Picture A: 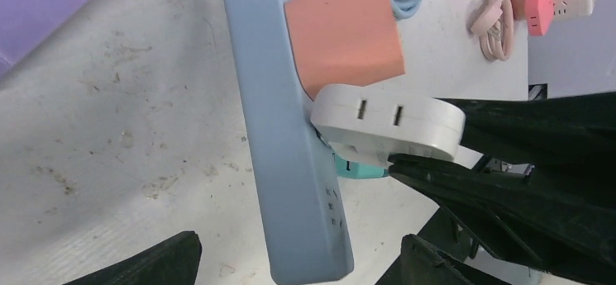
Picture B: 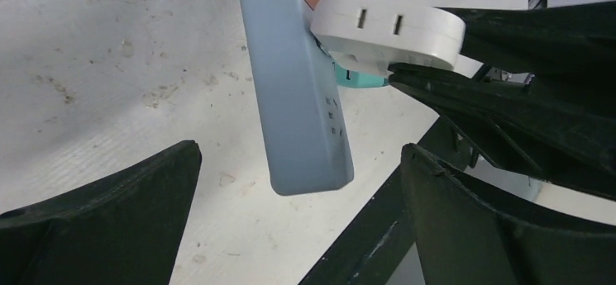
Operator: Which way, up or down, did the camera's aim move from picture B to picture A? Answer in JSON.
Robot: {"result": "up"}
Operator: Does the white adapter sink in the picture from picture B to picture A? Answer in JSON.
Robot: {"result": "yes"}
